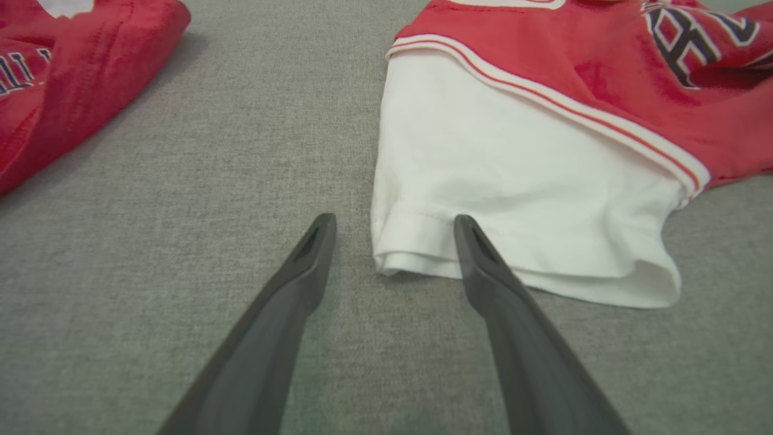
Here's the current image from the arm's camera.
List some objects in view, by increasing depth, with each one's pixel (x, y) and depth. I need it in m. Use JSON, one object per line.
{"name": "red and white jersey", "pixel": [572, 131], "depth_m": 0.127}
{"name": "red fabric garment", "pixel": [689, 84], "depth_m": 0.156}

